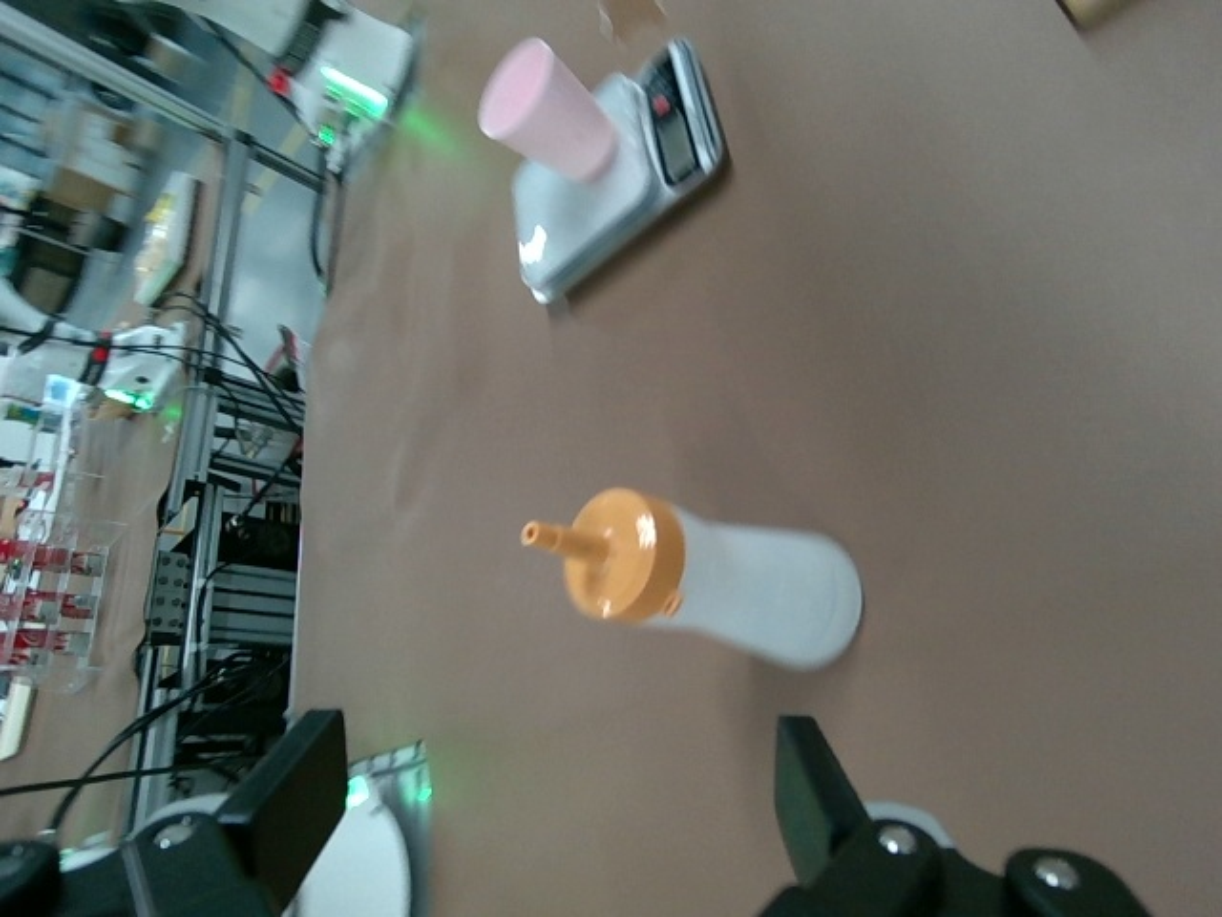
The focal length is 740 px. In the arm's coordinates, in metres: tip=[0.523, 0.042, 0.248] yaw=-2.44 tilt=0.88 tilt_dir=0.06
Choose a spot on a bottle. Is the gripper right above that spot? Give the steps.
Bottle: pixel (774, 593)
Going straight down, the gripper lands at: (975, 727)
Offset right in the image ≈ -0.055 m
Offset up in the image ≈ 0.061 m
Image right, in the arm's axes = (cos(yaw), sin(yaw)) = (cos(-2.44), sin(-2.44)) = (-0.764, -0.645)
Image up, in the arm's axes = (-sin(yaw), cos(yaw)) = (0.645, -0.764)
Move = offset right × image right + offset up × image up = -0.055 × (-0.764, -0.645) + 0.061 × (0.645, -0.764) = (0.081, -0.011) m
New position = tip + move = (0.523, 0.042) + (0.081, -0.011) = (0.604, 0.031) m
Length of the move = √(0.081² + (-0.011)²) = 0.082 m
Lined up (within 0.02 m)? 0.082 ≥ 0.02, so no
